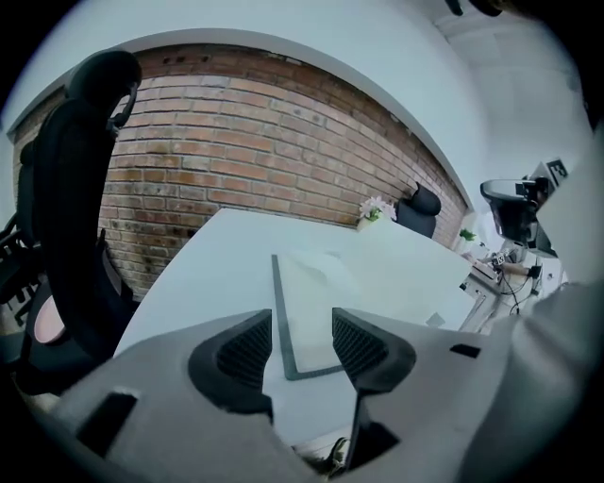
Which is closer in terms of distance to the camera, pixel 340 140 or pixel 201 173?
pixel 201 173

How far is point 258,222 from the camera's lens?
17.96 inches

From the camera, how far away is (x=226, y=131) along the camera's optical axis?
437mm

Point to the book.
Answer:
(311,303)

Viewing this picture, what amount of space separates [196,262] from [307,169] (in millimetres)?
570

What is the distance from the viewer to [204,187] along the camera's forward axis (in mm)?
497

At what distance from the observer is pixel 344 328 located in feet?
0.269

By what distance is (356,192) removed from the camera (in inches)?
28.33

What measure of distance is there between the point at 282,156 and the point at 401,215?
0.747m

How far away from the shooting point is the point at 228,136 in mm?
447

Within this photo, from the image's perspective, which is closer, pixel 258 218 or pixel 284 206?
pixel 258 218

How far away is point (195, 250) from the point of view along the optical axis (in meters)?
0.222

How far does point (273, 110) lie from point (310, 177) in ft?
1.087

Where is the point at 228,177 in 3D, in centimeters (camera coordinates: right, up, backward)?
(-29.6, 25.5, -51.5)

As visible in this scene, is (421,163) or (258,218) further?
(421,163)

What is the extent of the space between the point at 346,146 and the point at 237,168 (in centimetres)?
51.5

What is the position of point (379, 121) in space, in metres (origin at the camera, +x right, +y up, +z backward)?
(0.426, 0.648, -0.577)

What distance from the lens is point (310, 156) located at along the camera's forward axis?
0.576 meters
